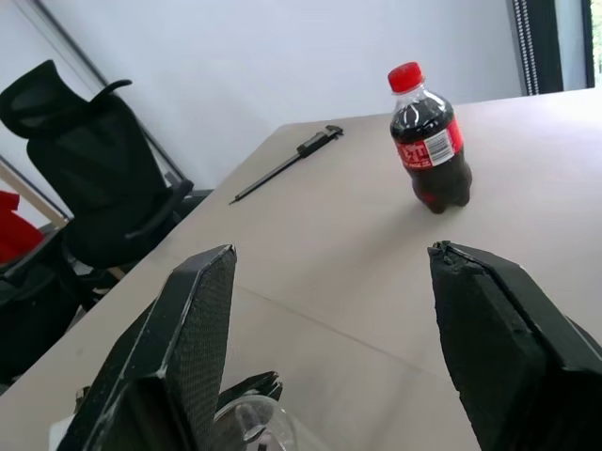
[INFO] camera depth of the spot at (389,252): 39 cm
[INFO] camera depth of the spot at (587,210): 31 cm
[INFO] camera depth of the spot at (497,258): 8 cm
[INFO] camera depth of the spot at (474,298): 7 cm
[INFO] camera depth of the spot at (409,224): 41 cm
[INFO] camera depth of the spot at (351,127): 66 cm
